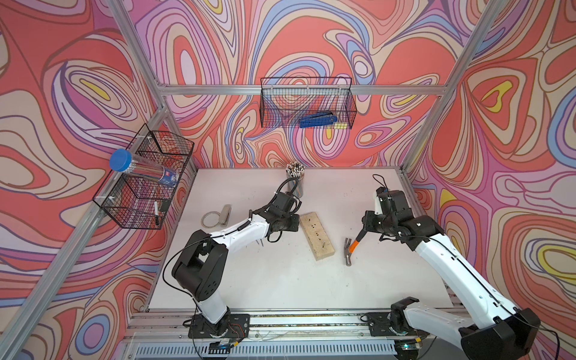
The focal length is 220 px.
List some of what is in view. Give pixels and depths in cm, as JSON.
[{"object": "clear bottle blue cap", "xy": [121, 160], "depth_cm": 63.0}]
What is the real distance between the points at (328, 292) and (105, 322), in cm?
72.0
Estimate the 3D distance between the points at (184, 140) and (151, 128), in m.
0.126
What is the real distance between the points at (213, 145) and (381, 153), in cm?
90.3
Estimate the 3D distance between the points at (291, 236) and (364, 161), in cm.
61.6
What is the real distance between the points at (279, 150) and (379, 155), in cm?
55.4
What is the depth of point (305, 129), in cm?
109.5
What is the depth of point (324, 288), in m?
0.834
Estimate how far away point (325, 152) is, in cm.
119.5
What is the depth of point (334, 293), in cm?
82.2
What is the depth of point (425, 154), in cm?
109.1
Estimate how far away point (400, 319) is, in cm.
65.8
